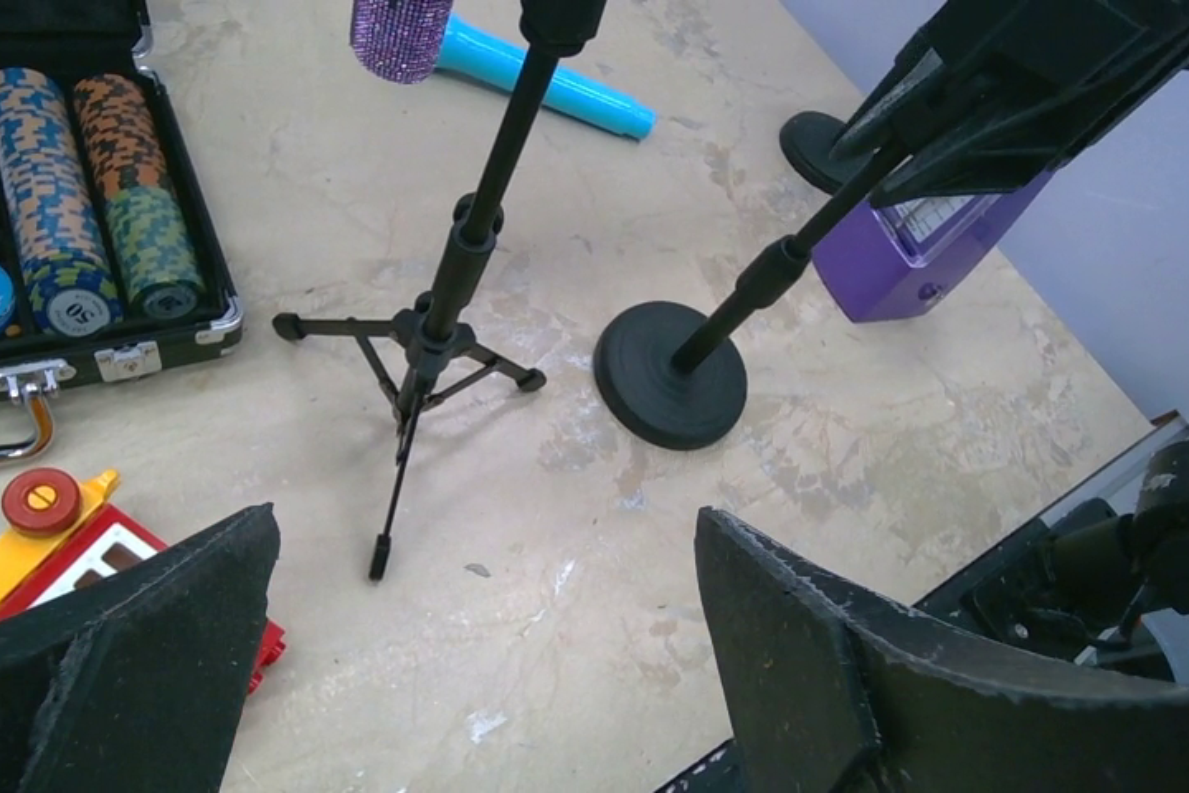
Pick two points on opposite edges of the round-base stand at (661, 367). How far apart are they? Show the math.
Physical size ~ 10.9 cm
Edge pixels: (614, 320), (727, 433)
Apparent size = sqrt((727 - 614)**2 + (433 - 320)**2) = 160 px
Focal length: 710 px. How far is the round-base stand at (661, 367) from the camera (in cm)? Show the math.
Depth = focal length * physical size / apparent size = 710 * 10.9 / 160 = 48.4 cm
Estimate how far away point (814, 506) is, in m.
0.488
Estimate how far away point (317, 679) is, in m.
0.340
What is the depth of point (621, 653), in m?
0.394
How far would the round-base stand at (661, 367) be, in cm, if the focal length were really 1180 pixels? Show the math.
Depth = focal length * physical size / apparent size = 1180 * 10.9 / 160 = 80.4 cm
